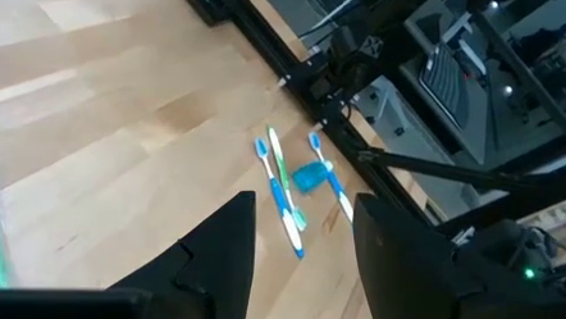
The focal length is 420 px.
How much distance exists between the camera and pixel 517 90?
3.339 m

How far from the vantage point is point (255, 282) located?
20.10 inches

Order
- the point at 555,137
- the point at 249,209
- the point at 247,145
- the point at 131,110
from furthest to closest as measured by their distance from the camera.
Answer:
the point at 555,137 → the point at 247,145 → the point at 131,110 → the point at 249,209

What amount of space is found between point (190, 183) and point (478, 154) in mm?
928

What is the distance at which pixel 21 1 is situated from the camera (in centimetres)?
46.7

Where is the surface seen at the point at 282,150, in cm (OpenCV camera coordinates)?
(-0.2, -1.5, 67.9)

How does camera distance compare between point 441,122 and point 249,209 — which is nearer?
point 249,209

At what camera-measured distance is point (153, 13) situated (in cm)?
62.3

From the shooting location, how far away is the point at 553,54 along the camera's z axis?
3.147 metres

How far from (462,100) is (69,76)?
44.38 inches

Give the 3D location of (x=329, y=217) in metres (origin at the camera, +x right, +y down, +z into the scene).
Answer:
(0.074, 0.092, 0.677)

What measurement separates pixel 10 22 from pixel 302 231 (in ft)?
1.501

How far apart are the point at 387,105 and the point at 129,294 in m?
3.099

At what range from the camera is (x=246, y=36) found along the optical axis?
2.546 feet

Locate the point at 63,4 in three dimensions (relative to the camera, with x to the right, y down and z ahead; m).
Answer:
(-0.283, -0.199, 0.509)

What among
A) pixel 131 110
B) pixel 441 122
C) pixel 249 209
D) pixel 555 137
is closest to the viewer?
pixel 249 209

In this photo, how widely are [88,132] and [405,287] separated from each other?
0.446m

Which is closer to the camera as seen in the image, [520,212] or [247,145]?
[247,145]

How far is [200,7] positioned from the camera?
69.9cm

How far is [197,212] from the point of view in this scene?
50.0 cm

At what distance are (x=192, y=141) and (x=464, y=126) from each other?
0.883m

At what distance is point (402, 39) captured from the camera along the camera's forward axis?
108.6 centimetres

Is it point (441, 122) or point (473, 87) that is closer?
point (441, 122)
